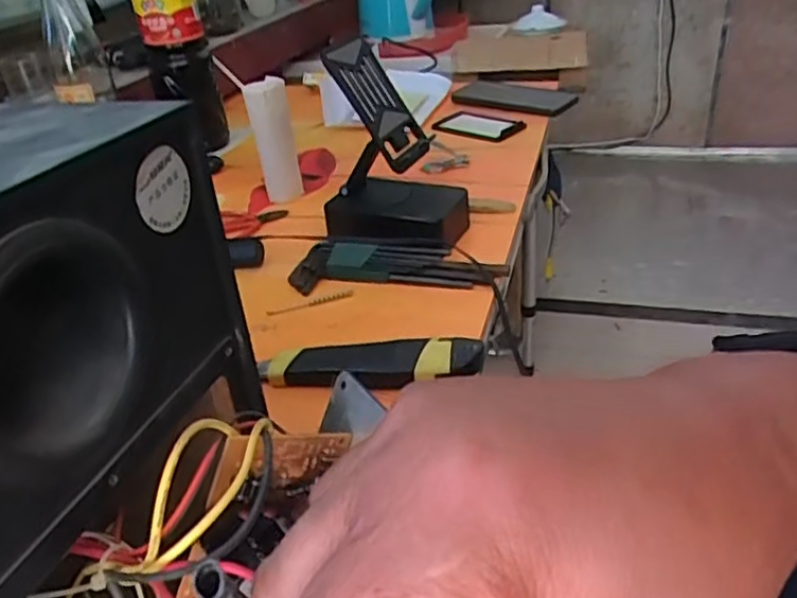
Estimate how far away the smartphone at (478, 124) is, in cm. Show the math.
Edges: (440, 119), (518, 133)
True span across the view: about 10.4 cm
Apparent span = sqrt((518 - 440)^2 + (133 - 119)^2) = 79 px
Focal length: about 670 px
Depth = focal length * true span / apparent span = 670 * 10.4 / 79 = 88.2 cm
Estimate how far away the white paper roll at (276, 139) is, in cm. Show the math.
Edges: (261, 80), (292, 201)
True span across the view: about 13.3 cm
Apparent span = sqrt((292 - 261)^2 + (201 - 80)^2) = 125 px
Depth = focal length * true span / apparent span = 670 * 13.3 / 125 = 71.3 cm
